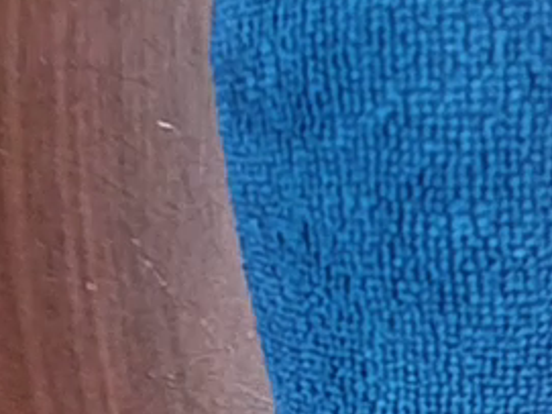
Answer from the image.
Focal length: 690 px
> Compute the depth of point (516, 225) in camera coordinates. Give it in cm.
~6.4cm
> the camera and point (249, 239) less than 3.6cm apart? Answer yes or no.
no
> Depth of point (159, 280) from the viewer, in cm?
~14.2cm
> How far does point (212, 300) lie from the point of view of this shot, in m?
~0.136m
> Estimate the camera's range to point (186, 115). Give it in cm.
~13.4cm
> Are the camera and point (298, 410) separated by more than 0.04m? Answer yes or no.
yes
